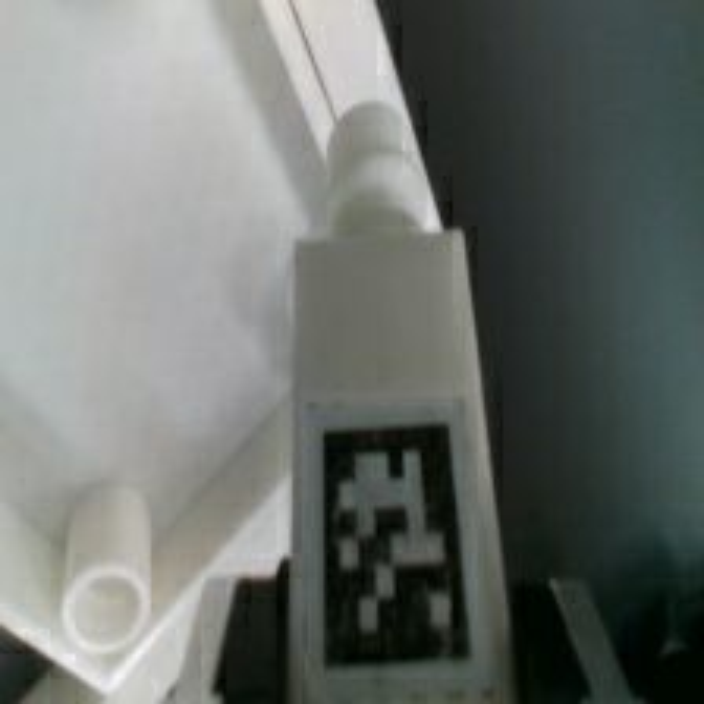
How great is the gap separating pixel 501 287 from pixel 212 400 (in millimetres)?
142

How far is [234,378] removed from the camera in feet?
0.690

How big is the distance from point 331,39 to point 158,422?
117 millimetres

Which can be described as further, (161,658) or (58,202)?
(161,658)

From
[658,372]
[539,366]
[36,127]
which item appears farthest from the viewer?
[658,372]

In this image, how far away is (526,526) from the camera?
34.0cm

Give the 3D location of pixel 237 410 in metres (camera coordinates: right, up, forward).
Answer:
(-0.052, -0.016, 0.217)

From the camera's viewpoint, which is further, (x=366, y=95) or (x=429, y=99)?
(x=429, y=99)

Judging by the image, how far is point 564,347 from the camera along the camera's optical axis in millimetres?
282

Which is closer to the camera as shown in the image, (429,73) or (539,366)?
(429,73)

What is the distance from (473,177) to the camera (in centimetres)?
22.0

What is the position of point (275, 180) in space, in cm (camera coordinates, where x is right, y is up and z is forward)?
(-3.0, 3.5, 18.4)

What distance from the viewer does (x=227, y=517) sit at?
0.213 m

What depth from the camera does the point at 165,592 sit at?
0.215 m

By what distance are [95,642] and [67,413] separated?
5.6 centimetres

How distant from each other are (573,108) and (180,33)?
0.544ft

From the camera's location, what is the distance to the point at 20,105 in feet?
0.499

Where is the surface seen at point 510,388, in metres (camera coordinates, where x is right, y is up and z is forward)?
(0.087, -0.013, 0.281)

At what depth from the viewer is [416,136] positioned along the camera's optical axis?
0.667ft

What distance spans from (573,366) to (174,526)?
8.77 inches

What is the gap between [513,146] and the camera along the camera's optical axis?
8.67 inches

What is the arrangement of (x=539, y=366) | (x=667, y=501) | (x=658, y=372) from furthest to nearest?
(x=667, y=501), (x=658, y=372), (x=539, y=366)

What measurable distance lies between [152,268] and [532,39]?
158 millimetres
